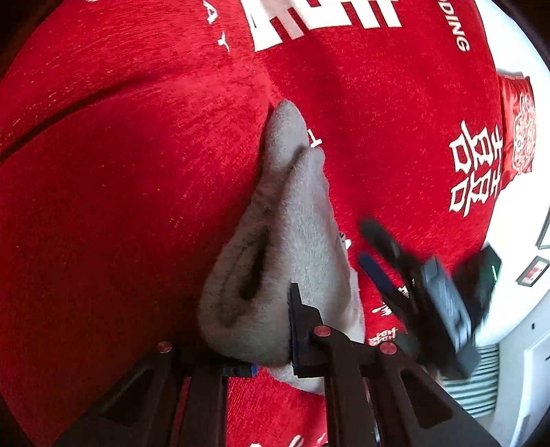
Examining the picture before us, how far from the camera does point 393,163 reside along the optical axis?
0.325 metres

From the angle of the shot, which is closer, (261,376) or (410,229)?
(261,376)

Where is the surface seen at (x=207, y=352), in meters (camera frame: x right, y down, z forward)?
(-0.028, 0.047, 0.072)

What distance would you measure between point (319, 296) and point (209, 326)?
113 millimetres

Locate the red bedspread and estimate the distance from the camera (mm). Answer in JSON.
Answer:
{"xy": [120, 172], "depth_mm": 72}

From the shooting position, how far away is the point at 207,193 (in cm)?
11.3

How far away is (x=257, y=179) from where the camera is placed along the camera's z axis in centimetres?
15.4

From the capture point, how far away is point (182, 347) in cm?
7.2

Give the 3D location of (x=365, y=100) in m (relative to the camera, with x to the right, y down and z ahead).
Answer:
(0.141, -0.214, 0.266)

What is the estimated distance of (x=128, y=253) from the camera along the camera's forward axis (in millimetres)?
70

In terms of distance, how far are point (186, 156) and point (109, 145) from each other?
0.045 metres

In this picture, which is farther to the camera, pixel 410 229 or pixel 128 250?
pixel 410 229

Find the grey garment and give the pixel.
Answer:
[285,241]

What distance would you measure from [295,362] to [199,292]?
58 mm

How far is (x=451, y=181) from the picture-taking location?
340 millimetres

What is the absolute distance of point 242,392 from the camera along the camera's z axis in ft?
0.359

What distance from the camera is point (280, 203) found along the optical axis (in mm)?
137

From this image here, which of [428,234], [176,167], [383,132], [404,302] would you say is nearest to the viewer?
[176,167]

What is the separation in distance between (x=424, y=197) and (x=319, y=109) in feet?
0.919
